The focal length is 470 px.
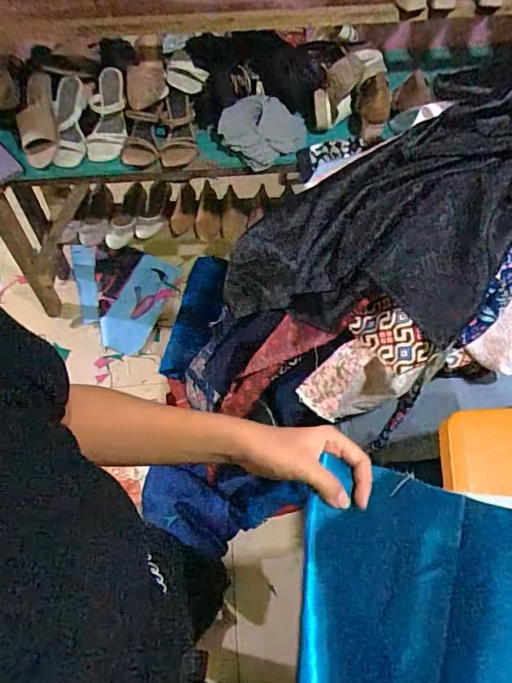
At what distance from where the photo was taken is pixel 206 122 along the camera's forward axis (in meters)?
1.221

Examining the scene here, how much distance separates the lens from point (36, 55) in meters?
1.179

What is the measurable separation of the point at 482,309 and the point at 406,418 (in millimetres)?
265

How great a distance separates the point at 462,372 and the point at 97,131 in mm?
997

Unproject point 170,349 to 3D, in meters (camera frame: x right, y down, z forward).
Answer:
(-0.290, 0.026, 1.581)

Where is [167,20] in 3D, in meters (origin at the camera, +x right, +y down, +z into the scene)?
(-0.191, -0.688, 1.005)

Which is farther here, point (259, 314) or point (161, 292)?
point (161, 292)

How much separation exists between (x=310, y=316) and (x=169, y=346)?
2.946 feet

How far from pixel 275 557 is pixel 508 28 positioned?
162.7cm

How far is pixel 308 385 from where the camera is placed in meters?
0.793

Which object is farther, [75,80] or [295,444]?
[75,80]

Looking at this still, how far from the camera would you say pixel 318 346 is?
0.788 metres

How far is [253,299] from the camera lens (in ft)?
2.934

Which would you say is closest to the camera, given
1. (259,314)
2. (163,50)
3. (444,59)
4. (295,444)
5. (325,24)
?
(295,444)

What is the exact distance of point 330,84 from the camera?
3.878 ft

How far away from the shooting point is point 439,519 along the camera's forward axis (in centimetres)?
49.0

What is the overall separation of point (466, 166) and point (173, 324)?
114.0 centimetres

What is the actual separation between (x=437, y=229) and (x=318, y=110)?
61.5 cm

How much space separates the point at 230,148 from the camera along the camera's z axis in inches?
45.26

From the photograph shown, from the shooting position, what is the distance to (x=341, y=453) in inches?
16.44

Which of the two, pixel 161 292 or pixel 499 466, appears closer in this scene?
pixel 499 466

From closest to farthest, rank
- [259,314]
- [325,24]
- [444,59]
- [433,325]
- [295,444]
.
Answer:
[295,444], [433,325], [259,314], [325,24], [444,59]

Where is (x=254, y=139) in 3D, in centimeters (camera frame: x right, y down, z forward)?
(-0.3, -49.2, 114.0)
